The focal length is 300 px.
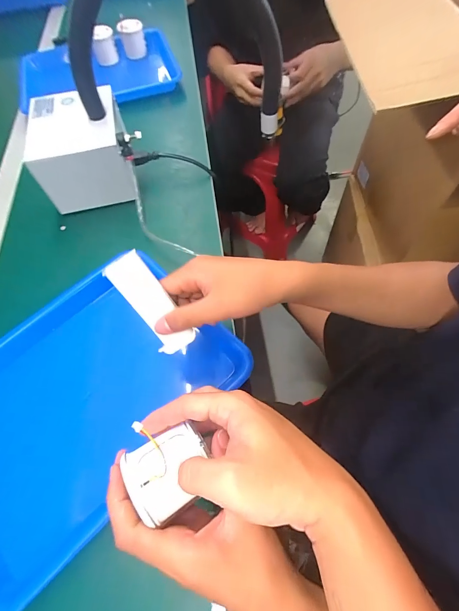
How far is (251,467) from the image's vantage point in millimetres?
173

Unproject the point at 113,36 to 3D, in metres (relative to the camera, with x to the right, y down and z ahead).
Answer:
(-0.270, -0.626, 0.704)

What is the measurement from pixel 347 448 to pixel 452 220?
20.19 inches

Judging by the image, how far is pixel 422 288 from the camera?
0.336 meters

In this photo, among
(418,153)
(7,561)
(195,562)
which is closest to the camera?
(195,562)

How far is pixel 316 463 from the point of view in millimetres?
186

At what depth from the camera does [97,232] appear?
1.712 ft

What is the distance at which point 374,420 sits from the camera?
416mm

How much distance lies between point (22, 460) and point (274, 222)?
1029 mm

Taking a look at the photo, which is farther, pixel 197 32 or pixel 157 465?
pixel 197 32

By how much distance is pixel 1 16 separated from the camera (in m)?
1.000

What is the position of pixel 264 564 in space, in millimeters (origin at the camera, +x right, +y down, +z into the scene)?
(24, 182, 212)

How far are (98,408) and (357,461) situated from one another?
0.361m

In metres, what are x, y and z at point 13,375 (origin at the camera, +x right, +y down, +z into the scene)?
(-0.274, 0.088, 0.385)

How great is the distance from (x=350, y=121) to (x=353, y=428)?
1140 millimetres

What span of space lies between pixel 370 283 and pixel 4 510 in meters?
0.460

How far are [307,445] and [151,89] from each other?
2.407 feet

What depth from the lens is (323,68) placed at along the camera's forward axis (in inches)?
26.98

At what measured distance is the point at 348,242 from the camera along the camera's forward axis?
88.6 cm

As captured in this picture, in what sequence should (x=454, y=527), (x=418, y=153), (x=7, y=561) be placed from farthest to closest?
(x=418, y=153), (x=7, y=561), (x=454, y=527)

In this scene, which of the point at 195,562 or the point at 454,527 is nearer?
the point at 195,562

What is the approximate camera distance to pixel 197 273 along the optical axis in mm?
287
